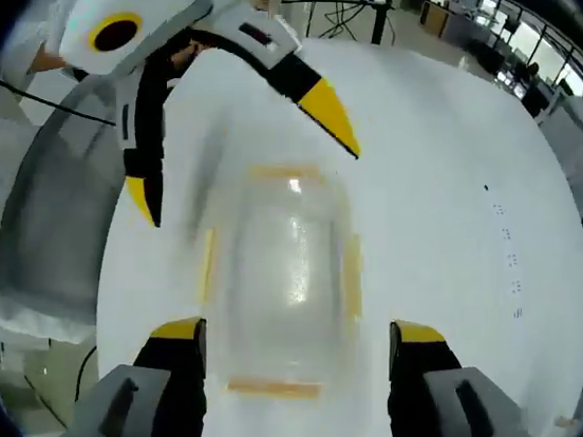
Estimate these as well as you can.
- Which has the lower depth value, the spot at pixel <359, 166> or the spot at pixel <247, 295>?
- the spot at pixel <247, 295>
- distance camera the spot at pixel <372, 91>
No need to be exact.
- 14 inches
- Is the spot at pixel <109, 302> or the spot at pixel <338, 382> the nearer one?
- the spot at pixel <338, 382>
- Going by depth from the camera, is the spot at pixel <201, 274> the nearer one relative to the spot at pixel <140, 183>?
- no
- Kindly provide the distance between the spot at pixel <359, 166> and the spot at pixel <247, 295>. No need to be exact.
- 8 inches
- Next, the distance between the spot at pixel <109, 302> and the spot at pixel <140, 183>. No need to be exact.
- 8 inches
